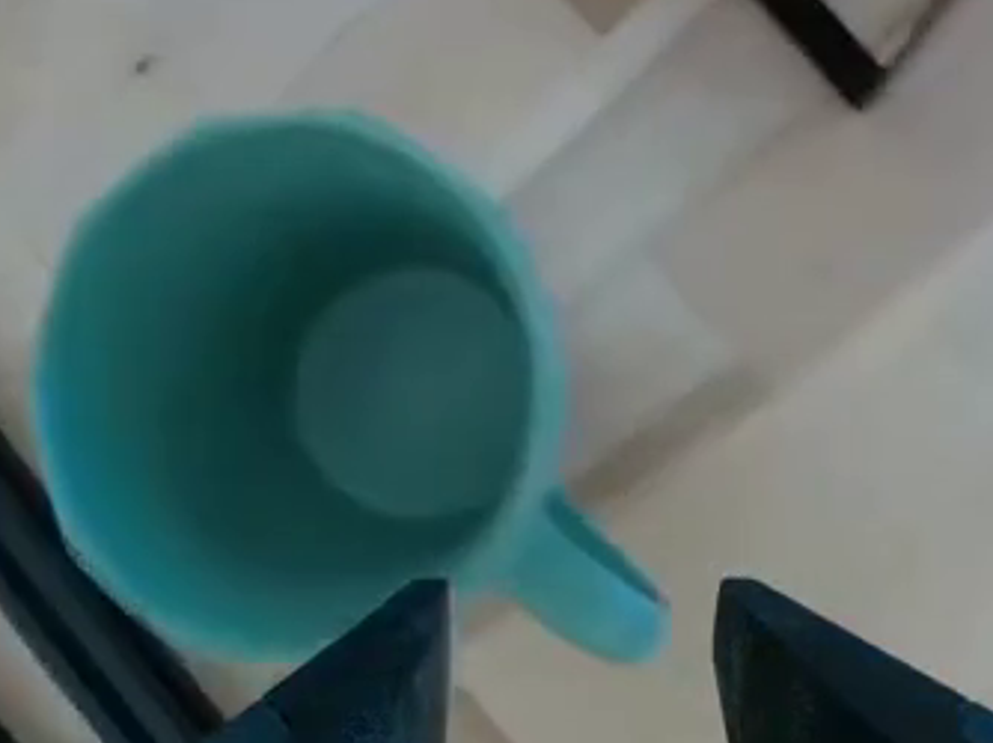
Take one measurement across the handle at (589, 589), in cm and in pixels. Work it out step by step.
Physical span ≈ 1.8 cm
Endpoints: (556, 632), (621, 550)
Span in pixels = √((621 − 556)² + (632 − 550)²) = 105 px
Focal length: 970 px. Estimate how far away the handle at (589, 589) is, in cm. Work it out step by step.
Depth = focal length × physical span ÷ span in pixels = 970 × 1.8 ÷ 105 = 16.6 cm
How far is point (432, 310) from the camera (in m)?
0.239
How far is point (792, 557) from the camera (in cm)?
23.4
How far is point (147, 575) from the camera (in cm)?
15.4
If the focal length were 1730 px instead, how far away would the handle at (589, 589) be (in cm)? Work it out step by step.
Depth = focal length × physical span ÷ span in pixels = 1730 × 1.8 ÷ 105 = 29.7 cm
